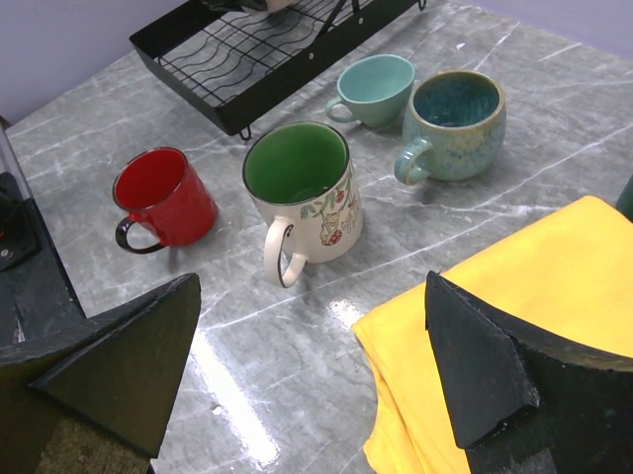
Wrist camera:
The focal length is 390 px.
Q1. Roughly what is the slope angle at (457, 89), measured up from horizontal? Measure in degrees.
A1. around 89°

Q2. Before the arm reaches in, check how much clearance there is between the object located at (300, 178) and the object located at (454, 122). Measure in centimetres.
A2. around 4.2 cm

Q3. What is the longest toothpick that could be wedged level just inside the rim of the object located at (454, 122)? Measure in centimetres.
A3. around 8.8 cm

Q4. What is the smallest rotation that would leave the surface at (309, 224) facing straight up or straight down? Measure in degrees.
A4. around 90°

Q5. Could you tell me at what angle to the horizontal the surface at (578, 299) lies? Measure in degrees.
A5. around 8°

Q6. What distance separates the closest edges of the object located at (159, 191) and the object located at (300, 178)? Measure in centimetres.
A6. around 7.5 cm

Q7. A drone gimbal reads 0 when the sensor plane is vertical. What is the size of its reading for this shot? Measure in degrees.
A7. around 56°

